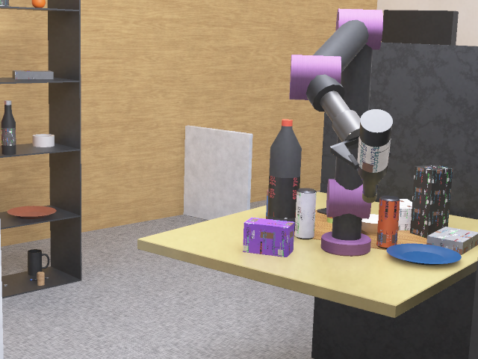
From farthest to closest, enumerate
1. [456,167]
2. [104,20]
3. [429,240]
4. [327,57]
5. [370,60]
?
1. [104,20]
2. [456,167]
3. [429,240]
4. [370,60]
5. [327,57]

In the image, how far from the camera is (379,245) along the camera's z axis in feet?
6.825

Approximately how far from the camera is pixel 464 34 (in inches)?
224.48

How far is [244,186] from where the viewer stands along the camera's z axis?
479.6cm

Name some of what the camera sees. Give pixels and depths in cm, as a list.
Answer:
- box [268,237]: 197.3 cm
- can [305,213]: 212.2 cm

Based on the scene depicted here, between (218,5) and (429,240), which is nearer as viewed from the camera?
(429,240)

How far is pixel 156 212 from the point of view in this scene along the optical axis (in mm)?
4991

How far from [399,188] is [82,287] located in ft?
5.525

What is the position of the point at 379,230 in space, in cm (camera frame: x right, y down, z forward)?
(36.9, 13.5, 207.7)

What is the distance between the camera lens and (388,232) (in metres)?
2.061

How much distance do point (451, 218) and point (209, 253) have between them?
0.882 m

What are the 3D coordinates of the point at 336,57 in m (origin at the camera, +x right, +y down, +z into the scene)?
(0.209, -0.261, 1.694)

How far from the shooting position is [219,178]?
4907 millimetres

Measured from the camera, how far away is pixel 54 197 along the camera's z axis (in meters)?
3.834

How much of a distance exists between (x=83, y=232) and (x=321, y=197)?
7.471 feet

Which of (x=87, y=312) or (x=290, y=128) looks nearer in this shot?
(x=290, y=128)

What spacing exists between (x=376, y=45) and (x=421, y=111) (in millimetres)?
686

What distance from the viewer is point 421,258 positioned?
1983 millimetres
